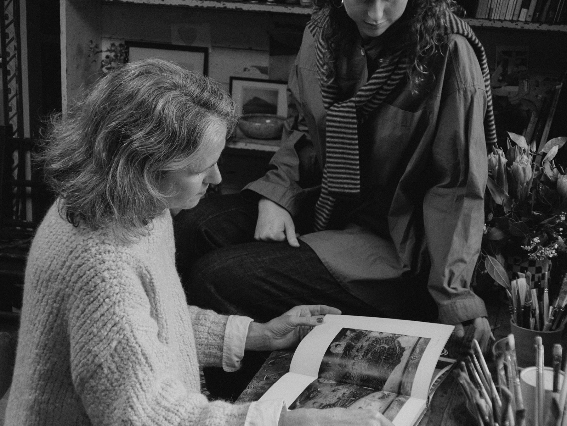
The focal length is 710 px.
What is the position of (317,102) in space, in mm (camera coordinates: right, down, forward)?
(83, -270, 1722)

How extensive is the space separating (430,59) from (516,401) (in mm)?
868

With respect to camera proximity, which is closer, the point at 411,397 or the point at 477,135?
the point at 411,397

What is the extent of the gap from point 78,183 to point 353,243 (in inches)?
29.5

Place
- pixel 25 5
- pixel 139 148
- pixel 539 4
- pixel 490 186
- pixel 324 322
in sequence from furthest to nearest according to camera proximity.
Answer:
pixel 25 5, pixel 539 4, pixel 490 186, pixel 324 322, pixel 139 148

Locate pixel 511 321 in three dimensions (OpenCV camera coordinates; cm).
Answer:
(41, 20, 127)

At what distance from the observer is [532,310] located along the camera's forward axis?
125 centimetres

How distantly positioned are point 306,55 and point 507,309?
801 mm

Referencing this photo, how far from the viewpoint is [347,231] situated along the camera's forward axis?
1.66m

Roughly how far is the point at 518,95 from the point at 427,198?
4.00 feet

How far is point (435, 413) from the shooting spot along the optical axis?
3.61ft

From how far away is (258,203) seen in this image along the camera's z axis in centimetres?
178

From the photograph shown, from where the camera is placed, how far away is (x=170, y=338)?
1149mm

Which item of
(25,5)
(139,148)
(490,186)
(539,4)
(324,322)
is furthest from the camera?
(25,5)

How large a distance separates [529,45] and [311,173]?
1.20m

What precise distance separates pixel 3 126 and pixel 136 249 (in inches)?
75.1

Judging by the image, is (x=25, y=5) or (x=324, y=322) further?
(x=25, y=5)

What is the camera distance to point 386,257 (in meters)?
1.60

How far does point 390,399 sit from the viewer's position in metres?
1.07

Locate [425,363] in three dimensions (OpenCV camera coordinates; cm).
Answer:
(22, 23, 110)

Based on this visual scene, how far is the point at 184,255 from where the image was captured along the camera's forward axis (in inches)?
68.8

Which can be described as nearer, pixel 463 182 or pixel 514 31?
pixel 463 182

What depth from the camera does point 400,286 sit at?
161 centimetres
